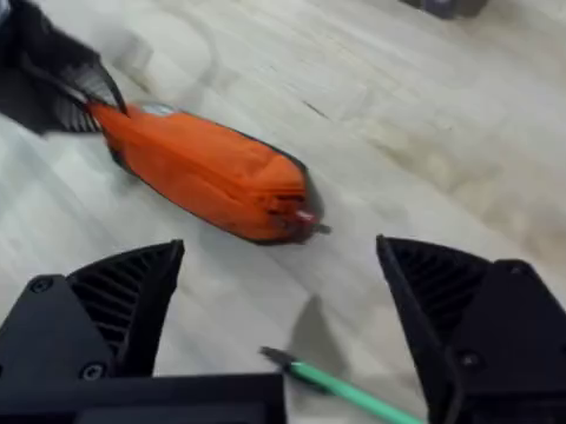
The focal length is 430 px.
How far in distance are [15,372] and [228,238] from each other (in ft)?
1.004

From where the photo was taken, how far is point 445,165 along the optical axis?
0.372 metres

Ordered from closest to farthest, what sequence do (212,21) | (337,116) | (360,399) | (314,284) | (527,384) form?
1. (527,384)
2. (360,399)
3. (314,284)
4. (337,116)
5. (212,21)

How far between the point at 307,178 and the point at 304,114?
0.220 feet

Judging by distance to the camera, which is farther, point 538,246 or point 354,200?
point 354,200

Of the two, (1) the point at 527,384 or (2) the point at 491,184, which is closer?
(1) the point at 527,384

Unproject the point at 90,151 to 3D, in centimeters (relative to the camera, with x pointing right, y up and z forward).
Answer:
(-22.0, 7.0, 48.9)

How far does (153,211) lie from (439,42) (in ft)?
1.060

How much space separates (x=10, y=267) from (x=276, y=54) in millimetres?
373

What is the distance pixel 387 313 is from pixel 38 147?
0.440 metres

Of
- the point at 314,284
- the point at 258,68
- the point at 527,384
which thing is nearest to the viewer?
the point at 527,384

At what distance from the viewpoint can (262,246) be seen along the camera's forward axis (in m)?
0.400

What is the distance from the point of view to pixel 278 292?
0.384 m

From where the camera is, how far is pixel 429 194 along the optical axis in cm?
36.9

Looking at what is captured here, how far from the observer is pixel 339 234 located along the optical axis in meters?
0.383

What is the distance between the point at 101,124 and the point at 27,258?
20.1 centimetres

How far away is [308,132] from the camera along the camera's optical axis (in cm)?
41.8

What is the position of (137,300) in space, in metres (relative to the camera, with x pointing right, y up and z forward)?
(-0.047, -0.029, 0.138)

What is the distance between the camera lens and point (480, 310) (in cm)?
12.4

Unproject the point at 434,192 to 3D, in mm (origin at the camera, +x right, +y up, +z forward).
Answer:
(129, 17, 369)

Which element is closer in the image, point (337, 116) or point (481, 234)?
point (481, 234)

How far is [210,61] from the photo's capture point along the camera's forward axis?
1.559ft

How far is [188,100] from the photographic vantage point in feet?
1.541
